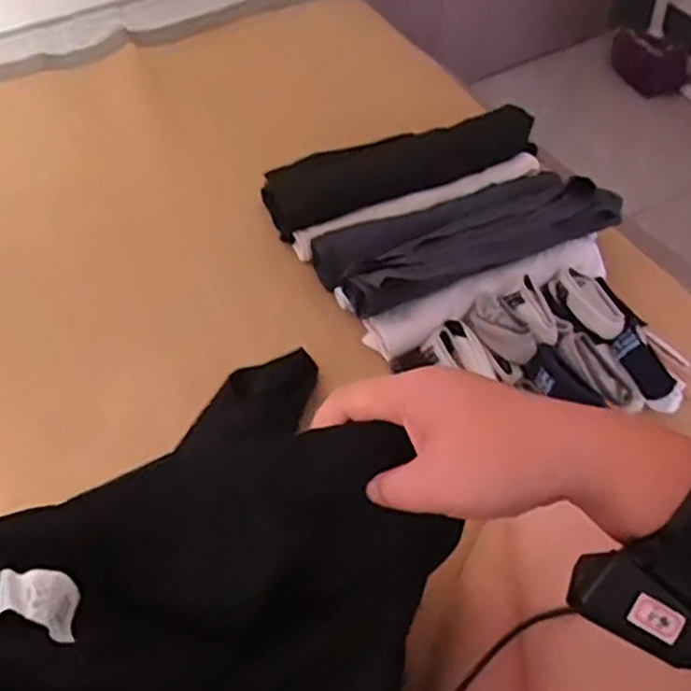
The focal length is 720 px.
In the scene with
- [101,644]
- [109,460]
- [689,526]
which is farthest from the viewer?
[109,460]

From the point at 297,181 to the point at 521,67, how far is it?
3.139 feet

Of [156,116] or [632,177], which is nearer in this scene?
[156,116]

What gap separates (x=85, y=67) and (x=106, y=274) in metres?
0.37

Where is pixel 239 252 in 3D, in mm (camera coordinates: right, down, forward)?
(-130, -114, 890)

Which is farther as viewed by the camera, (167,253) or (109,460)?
(167,253)

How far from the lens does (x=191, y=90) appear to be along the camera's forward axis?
1.03 metres

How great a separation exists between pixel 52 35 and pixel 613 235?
0.88 meters

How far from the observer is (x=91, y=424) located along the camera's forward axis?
79.9cm

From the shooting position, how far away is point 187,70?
3.433 feet

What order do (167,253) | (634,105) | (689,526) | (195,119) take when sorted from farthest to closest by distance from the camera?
(634,105)
(195,119)
(167,253)
(689,526)

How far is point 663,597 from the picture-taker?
340mm

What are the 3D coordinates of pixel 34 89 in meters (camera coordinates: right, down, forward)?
(-0.431, -0.355, 1.003)

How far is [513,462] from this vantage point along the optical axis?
35.5 cm

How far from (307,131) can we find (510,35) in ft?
2.92

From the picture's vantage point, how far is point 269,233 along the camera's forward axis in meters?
0.89

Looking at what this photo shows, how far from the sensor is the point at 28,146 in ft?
3.08

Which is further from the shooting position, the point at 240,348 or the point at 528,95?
the point at 528,95

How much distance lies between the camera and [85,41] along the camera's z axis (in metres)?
1.11

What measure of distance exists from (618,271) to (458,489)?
2.106 ft

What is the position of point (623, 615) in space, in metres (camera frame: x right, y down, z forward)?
(0.130, 0.126, 0.338)

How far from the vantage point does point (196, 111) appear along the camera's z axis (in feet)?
3.28

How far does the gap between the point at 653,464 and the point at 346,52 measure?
86.6 cm
